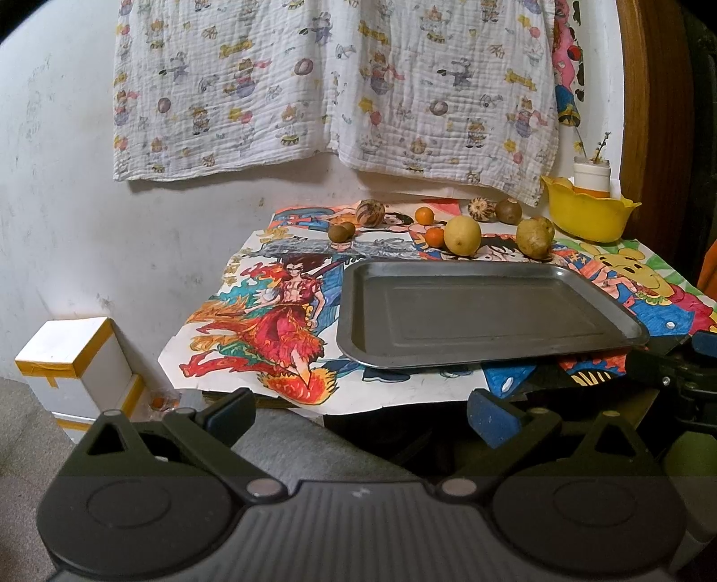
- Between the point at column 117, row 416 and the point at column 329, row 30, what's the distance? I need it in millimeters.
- 665 millimeters
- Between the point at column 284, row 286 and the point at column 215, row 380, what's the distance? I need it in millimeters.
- 171 millimeters
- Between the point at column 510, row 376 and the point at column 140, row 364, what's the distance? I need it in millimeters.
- 1036 millimeters
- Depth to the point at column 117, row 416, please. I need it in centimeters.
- 7.4 centimeters
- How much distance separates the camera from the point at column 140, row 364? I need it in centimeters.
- 86.7 centimeters
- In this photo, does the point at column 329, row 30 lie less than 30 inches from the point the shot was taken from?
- Yes
